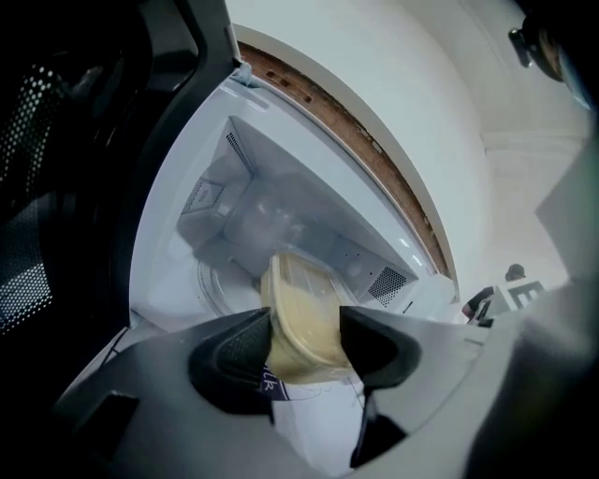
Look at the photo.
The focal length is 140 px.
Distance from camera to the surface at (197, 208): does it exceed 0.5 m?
No

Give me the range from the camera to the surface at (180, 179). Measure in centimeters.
7.6 cm

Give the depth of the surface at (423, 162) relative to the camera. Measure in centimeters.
48.0 cm

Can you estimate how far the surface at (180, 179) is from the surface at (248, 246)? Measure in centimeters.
29.3 cm

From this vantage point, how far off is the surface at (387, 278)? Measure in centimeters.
21.2 cm

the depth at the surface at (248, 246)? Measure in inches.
14.1 in

